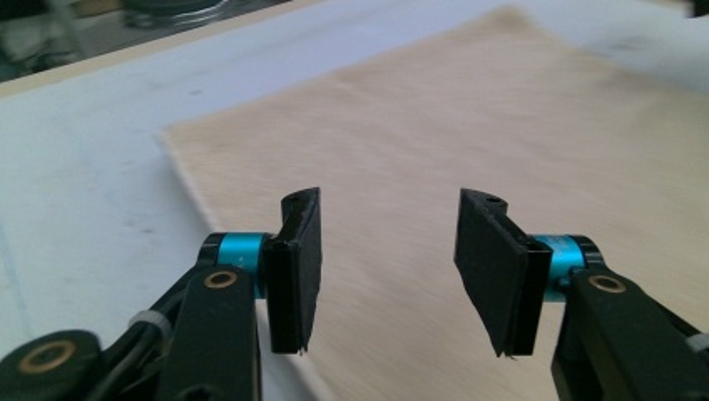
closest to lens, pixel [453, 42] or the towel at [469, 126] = towel at [469, 126]
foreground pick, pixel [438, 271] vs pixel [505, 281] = pixel [505, 281]
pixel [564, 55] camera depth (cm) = 35
